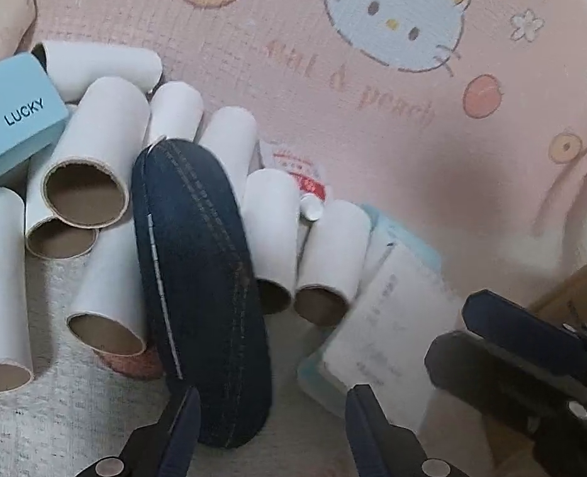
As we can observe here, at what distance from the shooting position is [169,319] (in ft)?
0.539

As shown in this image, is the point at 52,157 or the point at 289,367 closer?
the point at 52,157

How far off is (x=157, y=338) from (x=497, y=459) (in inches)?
11.53

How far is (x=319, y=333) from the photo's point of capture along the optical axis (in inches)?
10.40

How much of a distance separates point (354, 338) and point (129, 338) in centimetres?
12.8

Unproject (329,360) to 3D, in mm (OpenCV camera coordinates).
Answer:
(20, 67, 205)

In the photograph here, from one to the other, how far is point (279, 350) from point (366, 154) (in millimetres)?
259

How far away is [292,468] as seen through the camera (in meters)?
0.192

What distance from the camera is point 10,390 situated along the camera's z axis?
0.140 m

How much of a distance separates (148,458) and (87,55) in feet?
0.815

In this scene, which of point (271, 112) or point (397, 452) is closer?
point (397, 452)

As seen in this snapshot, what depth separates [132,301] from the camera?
171 mm

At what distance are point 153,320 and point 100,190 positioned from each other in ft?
0.233

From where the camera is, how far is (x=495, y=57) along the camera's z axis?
1.331 ft

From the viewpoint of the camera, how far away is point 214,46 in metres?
0.299

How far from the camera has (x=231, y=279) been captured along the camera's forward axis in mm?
181

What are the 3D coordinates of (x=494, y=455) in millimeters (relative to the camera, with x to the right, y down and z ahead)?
(179, 180, 263)

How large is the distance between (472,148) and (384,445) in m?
0.476

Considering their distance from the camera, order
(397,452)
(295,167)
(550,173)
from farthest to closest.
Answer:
1. (550,173)
2. (295,167)
3. (397,452)

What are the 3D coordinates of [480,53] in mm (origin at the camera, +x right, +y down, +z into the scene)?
(228, -236, 399)

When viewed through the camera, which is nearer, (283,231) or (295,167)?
(283,231)

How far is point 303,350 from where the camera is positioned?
246mm

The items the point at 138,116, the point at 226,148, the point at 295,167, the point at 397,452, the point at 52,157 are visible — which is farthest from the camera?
the point at 295,167
